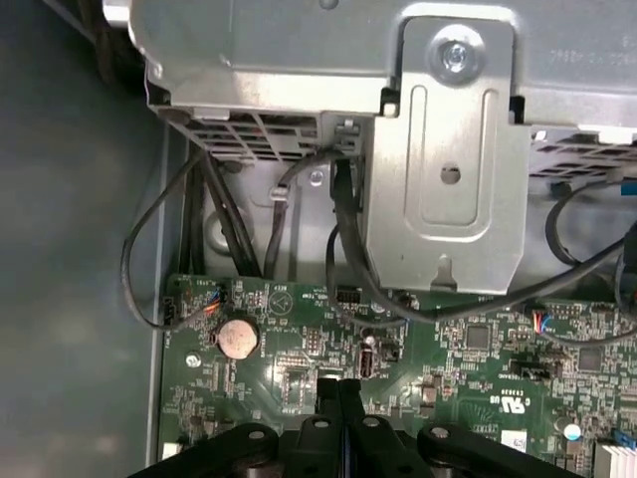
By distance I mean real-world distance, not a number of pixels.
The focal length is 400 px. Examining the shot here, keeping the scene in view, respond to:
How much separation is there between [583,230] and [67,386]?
25.1 centimetres

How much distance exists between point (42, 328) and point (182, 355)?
0.097 m

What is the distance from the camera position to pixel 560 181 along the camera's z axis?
21.3cm

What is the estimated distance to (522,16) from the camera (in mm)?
120

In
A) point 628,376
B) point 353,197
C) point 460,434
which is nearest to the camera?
point 460,434

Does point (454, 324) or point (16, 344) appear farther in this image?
point (454, 324)

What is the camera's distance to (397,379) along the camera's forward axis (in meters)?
0.203

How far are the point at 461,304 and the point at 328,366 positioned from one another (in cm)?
7.5

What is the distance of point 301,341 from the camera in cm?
20.4

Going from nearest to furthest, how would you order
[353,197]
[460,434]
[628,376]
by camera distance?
1. [460,434]
2. [353,197]
3. [628,376]

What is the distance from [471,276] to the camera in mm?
121

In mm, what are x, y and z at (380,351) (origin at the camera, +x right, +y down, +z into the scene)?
(33, 55, 202)

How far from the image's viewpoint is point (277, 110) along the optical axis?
0.126m

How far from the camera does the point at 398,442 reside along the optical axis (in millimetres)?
99

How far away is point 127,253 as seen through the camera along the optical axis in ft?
0.539

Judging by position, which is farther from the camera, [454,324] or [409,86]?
[454,324]

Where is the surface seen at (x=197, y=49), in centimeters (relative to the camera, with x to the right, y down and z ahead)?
(-3.7, -6.1, 12.4)

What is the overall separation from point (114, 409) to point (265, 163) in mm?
137

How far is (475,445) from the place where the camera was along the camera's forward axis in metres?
0.101

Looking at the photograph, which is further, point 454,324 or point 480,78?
point 454,324

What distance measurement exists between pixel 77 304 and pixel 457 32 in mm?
152

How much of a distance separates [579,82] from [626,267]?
12.8 centimetres

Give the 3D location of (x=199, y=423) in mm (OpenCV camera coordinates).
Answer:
(-61, 94, 206)
